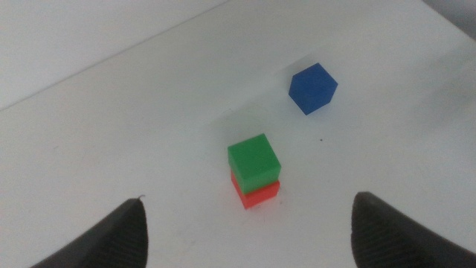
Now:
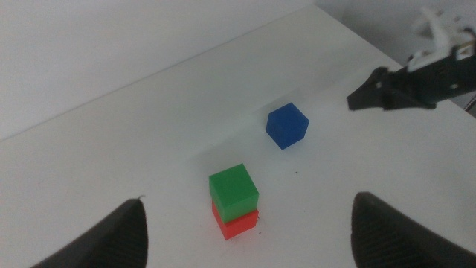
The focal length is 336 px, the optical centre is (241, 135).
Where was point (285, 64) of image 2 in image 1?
[312, 18]
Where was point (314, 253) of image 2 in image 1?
[337, 225]
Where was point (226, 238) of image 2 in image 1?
[246, 207]
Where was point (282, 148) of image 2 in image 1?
[306, 113]
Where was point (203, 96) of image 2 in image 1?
[222, 55]
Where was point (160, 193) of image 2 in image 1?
[178, 160]
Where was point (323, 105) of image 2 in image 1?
[354, 65]
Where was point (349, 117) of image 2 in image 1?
[382, 78]
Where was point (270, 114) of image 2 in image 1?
[294, 76]
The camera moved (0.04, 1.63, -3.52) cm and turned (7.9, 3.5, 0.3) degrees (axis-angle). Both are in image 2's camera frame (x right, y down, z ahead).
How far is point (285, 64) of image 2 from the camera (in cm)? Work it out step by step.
Match in image 1: (312, 18)
Lens distortion: small
Corrected for the turn = (312, 18) rotated by (-7.9, -3.5, -0.3) degrees = (288, 69)
Shift in y = 69 - 64 = 5 px, too small to triangulate
Depth: about 70.7 cm
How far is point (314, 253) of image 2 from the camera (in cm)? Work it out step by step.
Match in image 1: (337, 225)
Lens distortion: small
Corrected for the turn = (337, 225) rotated by (-7.9, -3.5, -0.3) degrees = (320, 275)
Shift in y = 275 - 253 = 22 px
Pixels from centre = 275 - 135 = 140 px
Depth = (focal length * move down - pixels from centre * move ahead) / shift = (336 * 1.63 - 140 * (-3.52)) / 22 = (547.68 - (-492.8)) / 22 = 1040.48 / 22 = 47.3 cm
